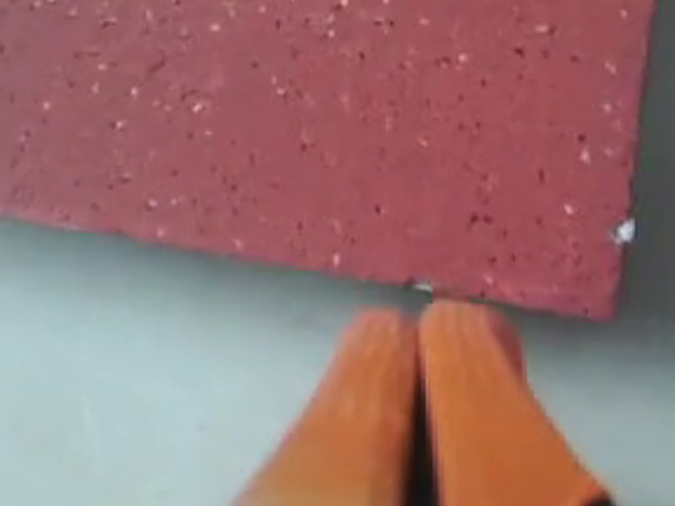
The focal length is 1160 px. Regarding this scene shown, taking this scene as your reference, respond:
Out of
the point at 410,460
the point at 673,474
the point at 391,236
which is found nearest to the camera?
the point at 410,460

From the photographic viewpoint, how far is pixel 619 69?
0.757 feet

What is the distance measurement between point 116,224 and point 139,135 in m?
0.020

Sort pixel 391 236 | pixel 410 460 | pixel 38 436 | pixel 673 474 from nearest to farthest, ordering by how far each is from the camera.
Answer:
1. pixel 410 460
2. pixel 391 236
3. pixel 673 474
4. pixel 38 436

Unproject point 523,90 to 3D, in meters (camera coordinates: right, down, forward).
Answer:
(0.038, -0.033, 0.235)

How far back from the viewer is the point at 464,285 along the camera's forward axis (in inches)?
9.38

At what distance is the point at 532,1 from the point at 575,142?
1.22 inches

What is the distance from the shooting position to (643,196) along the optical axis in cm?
27.6

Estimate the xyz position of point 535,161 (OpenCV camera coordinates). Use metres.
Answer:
(0.040, -0.018, 0.235)

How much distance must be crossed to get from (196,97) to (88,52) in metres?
0.027

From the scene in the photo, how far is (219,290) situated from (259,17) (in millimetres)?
81

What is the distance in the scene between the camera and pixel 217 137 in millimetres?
250

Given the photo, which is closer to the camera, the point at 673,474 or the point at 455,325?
the point at 455,325

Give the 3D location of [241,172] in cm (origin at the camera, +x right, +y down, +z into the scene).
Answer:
(-2.1, -1.7, 24.9)

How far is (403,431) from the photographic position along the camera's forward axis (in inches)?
3.71

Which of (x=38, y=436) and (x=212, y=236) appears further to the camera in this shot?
(x=38, y=436)

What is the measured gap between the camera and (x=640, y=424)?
27.6cm

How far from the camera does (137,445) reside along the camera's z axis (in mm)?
306

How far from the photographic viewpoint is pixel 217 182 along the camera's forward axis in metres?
0.250

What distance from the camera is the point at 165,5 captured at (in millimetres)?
253

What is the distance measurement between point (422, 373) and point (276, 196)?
0.148 meters

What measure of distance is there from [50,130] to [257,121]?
0.153ft

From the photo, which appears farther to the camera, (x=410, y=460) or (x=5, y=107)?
(x=5, y=107)
